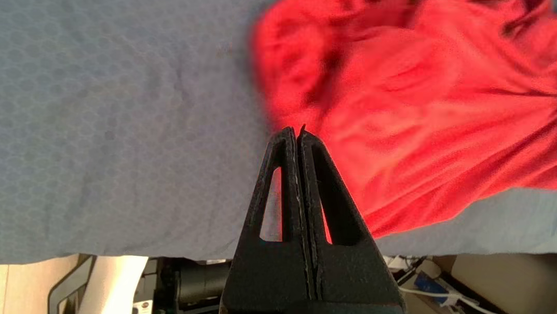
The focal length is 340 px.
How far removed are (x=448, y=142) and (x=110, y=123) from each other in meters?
0.27

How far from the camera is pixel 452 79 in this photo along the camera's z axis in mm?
272

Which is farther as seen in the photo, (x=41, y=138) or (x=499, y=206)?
(x=499, y=206)

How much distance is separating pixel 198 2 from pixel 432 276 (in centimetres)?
154.1

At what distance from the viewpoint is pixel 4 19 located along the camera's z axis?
0.15 m

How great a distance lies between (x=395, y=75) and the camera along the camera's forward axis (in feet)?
0.82

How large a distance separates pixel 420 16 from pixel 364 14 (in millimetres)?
43

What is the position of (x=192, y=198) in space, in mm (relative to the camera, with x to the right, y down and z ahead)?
(-65, 31, 252)

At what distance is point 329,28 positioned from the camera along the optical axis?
0.788 feet

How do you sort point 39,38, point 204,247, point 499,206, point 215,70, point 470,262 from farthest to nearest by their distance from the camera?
point 470,262, point 499,206, point 204,247, point 215,70, point 39,38

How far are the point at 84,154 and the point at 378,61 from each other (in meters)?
0.20

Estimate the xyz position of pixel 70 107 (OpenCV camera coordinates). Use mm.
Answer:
(-117, -28, 184)

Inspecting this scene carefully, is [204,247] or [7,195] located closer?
[7,195]

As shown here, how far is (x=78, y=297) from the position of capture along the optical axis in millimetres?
622

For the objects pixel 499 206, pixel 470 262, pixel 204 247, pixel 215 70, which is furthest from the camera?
pixel 470 262

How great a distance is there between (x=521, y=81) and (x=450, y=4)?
119mm

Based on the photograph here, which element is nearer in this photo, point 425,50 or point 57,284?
point 425,50

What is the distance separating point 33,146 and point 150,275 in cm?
58.1

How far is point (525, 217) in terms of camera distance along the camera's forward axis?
0.54 m

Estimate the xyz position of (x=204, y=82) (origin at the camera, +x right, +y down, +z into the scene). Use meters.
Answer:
(-0.049, -0.049, 0.220)

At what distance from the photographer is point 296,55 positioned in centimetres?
23.3

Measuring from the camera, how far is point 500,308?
3.965 feet

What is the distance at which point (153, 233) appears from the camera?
0.839 feet
